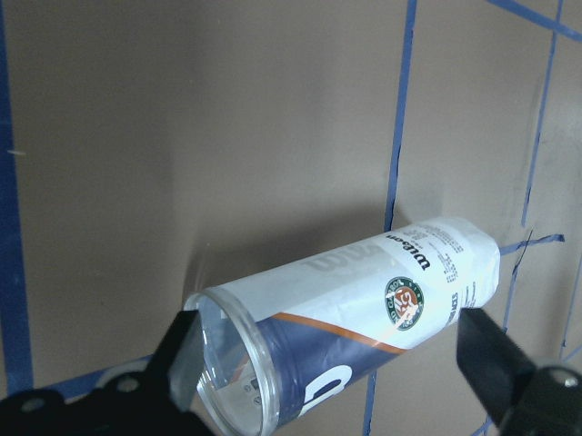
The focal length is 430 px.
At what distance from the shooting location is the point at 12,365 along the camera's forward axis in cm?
18.2

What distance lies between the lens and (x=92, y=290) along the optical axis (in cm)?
19.7

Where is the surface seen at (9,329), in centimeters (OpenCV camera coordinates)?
(-12.2, 4.8, 17.8)

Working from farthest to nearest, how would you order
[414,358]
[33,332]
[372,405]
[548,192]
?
1. [548,192]
2. [414,358]
3. [372,405]
4. [33,332]

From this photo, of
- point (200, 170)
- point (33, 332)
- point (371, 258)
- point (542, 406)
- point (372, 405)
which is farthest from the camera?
point (372, 405)

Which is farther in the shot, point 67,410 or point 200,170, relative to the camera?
point 200,170

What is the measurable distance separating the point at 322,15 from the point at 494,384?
21.5 cm

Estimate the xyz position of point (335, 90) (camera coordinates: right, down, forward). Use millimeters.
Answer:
(23, -79, 267)

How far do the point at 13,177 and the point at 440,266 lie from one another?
0.734 feet

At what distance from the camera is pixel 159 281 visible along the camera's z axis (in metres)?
0.217

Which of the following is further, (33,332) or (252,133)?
(252,133)

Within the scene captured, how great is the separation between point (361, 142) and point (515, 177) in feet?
0.804

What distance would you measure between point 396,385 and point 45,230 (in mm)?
319

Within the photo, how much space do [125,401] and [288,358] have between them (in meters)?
0.097

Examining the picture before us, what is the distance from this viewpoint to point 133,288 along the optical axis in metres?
0.209

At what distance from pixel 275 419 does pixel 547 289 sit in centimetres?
53.6

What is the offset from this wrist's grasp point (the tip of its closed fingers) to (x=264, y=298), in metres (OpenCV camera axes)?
(-0.027, -0.001, 0.036)

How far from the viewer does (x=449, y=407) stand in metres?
0.464

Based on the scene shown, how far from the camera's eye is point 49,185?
17.7 cm

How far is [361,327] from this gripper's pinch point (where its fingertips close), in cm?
5.7

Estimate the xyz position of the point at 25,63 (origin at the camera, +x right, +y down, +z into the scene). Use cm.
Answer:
(-10.6, -6.0, 16.4)

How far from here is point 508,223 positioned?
1.518ft

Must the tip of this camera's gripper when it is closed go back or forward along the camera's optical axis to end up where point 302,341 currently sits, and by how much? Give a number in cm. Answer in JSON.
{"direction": "forward", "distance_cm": 2.9}

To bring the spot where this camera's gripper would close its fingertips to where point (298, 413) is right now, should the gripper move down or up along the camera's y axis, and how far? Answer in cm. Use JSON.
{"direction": "down", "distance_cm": 5.1}

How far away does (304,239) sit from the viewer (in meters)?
0.276

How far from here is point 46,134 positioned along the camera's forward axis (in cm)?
17.3

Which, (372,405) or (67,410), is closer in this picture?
(67,410)
